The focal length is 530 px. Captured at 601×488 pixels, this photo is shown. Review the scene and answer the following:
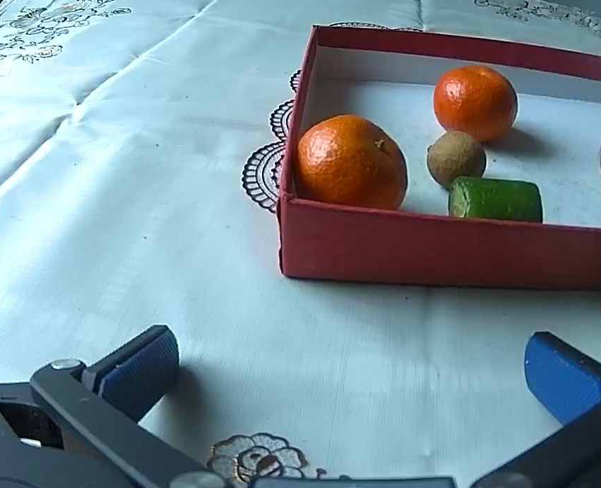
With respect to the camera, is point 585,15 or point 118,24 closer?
point 118,24

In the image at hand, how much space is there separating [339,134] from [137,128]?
0.14 meters

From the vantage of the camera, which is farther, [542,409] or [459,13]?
[459,13]

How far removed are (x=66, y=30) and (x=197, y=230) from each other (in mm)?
323

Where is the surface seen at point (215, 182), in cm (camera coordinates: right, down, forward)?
(-3.9, -2.7, 23.4)

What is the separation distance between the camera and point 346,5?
465mm

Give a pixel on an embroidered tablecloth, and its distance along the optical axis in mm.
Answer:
(86, 184), 229 mm

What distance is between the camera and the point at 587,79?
0.31 metres

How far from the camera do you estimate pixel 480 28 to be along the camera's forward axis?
44.0 centimetres

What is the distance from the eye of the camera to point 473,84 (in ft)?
0.80

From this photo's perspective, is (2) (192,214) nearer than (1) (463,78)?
Yes

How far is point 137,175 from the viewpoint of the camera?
0.772ft

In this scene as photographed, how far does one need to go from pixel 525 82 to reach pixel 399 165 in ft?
0.59

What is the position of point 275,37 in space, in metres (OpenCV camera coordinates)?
(-0.021, -0.159, 0.386)

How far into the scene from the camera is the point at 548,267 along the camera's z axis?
0.559 ft

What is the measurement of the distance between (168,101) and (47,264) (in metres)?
0.14

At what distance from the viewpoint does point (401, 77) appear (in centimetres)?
31.6

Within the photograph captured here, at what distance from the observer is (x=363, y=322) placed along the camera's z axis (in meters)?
0.17
